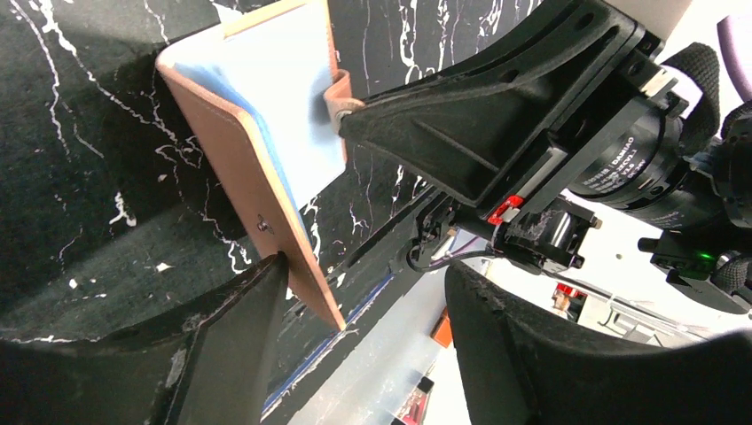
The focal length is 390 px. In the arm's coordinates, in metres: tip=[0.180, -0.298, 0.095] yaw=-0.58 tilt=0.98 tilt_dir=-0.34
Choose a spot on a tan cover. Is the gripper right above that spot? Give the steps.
Tan cover: at (223, 126)
Where the gripper would land: (227, 193)
Offset right in the image ≈ -0.024 m
Offset up in the image ≈ 0.056 m
Image right, in the arm's axes = (cos(yaw), sin(yaw)) = (cos(-0.58), sin(-0.58)) = (0.836, -0.548)
Image up, in the arm's axes = (-sin(yaw), cos(yaw)) = (0.548, 0.836)
Move = offset right × image right + offset up × image up = -0.024 × (0.836, -0.548) + 0.056 × (0.548, 0.836) = (0.011, 0.060) m
New position = tip + move = (0.180, -0.298) + (0.011, 0.060) = (0.191, -0.238) m
Distance to move = √(0.011² + 0.060²) = 0.061 m
Lined up (within 0.02 m)? 0.061 ≥ 0.02, so no
